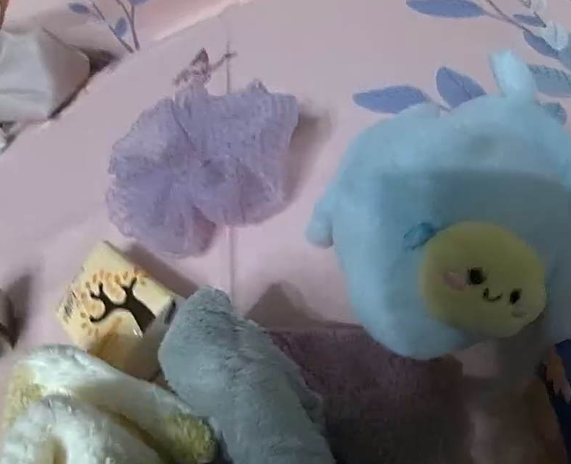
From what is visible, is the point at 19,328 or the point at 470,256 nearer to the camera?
the point at 470,256

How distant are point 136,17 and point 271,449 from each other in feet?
1.60

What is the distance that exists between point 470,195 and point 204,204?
14.1 centimetres

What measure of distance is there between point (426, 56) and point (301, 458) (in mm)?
241

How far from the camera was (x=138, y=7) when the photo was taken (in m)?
0.43

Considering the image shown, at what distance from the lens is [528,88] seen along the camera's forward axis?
0.402 feet

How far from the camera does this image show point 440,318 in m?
0.09

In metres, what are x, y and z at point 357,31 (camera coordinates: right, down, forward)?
(0.049, -0.143, 0.291)

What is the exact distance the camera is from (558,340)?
9.6cm

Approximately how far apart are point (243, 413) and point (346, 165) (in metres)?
0.07

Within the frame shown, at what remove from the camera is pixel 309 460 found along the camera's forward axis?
0.287ft

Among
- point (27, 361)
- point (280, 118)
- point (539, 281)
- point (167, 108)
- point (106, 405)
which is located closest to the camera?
point (539, 281)

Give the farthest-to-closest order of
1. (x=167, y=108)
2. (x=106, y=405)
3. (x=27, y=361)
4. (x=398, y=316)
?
(x=167, y=108) > (x=27, y=361) > (x=106, y=405) > (x=398, y=316)

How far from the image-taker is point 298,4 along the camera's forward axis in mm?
346

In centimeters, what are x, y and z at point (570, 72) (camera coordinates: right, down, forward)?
(15.6, -9.7, 20.2)

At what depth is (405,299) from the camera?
0.329ft

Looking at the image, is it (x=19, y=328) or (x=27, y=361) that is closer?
(x=27, y=361)

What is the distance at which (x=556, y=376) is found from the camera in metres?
0.09

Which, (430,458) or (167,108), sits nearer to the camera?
(430,458)

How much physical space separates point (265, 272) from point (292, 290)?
0.059 ft

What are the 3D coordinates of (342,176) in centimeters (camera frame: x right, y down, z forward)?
(1.6, -1.6, 12.3)

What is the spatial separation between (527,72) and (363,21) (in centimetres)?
19.9

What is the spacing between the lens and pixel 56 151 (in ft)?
1.20
